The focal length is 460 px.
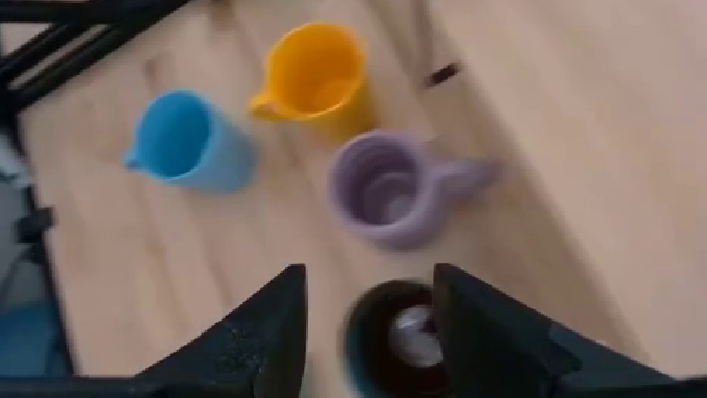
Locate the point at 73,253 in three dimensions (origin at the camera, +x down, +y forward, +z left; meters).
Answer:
(0.066, 0.527, 0.336)

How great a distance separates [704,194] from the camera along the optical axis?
0.262 m

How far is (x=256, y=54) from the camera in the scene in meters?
0.523

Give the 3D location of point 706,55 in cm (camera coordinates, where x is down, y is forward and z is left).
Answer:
(-8.4, 27.6, -20.6)

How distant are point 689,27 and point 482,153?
187mm

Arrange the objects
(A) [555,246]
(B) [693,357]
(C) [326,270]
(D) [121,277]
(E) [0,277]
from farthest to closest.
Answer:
(E) [0,277]
(D) [121,277]
(C) [326,270]
(A) [555,246]
(B) [693,357]

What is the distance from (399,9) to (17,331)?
58.5 cm

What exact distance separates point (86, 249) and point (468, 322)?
55.5 centimetres

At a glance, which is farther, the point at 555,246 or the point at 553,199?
the point at 555,246

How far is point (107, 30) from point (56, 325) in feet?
1.210

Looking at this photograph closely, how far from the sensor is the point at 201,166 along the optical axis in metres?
0.403

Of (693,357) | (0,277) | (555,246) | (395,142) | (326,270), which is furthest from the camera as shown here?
(0,277)

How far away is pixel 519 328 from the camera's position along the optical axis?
7.4cm

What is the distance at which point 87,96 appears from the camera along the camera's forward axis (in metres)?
0.570

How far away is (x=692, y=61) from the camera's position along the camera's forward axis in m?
0.277

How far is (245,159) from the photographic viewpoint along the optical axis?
1.545ft

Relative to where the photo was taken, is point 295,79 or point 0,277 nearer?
point 295,79

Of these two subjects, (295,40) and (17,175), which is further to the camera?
(17,175)

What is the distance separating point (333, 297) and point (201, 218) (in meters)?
0.173

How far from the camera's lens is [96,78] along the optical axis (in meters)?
0.573

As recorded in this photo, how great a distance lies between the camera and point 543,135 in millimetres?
287

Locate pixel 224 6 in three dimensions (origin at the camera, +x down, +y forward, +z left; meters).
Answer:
(-0.235, 0.547, 0.158)

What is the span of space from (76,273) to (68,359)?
9.7 cm
